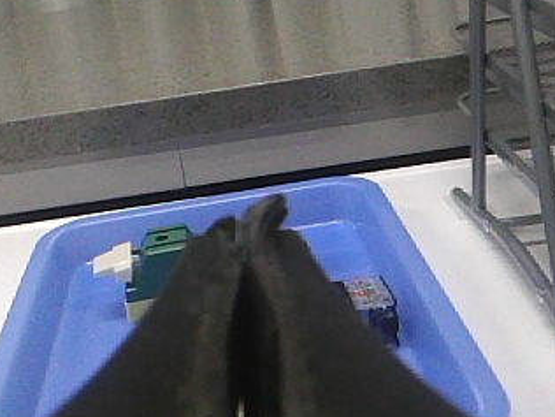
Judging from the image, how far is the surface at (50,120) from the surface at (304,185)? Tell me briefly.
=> The real-world distance between the surface at (50,120) and the surface at (304,185) is approximately 233 mm.
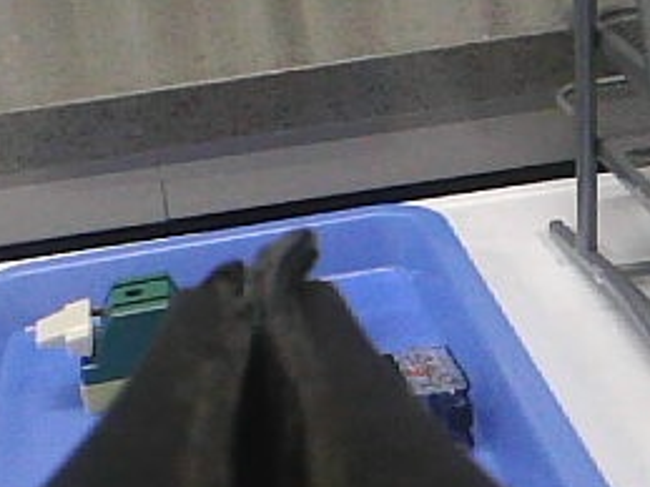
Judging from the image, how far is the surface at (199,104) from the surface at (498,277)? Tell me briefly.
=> The real-world distance between the surface at (199,104) and the surface at (498,277) is approximately 209 mm.
